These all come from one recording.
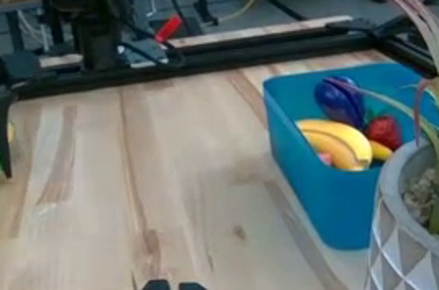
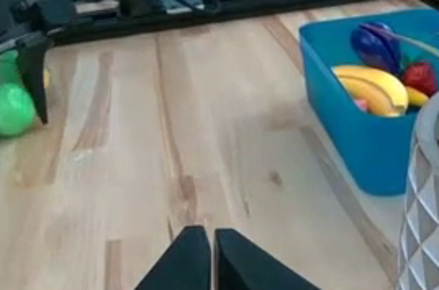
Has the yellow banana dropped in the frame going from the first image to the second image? no
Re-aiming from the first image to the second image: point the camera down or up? down
